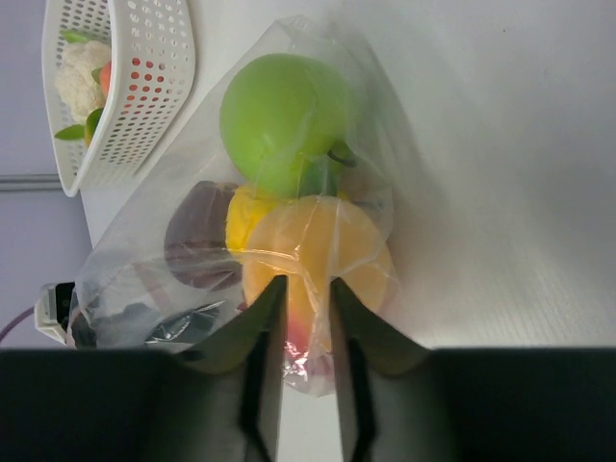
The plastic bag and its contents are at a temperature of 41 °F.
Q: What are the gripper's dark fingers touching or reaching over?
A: They are at the clear plastic bag.
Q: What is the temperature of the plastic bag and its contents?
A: 41 °F
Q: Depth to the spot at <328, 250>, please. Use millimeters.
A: Approximately 157 millimeters
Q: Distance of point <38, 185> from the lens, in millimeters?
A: Approximately 837 millimeters
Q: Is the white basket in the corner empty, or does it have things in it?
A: The white basket has things in it.
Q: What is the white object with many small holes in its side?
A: It is a plastic basket.
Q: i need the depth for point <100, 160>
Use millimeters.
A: Approximately 440 millimeters
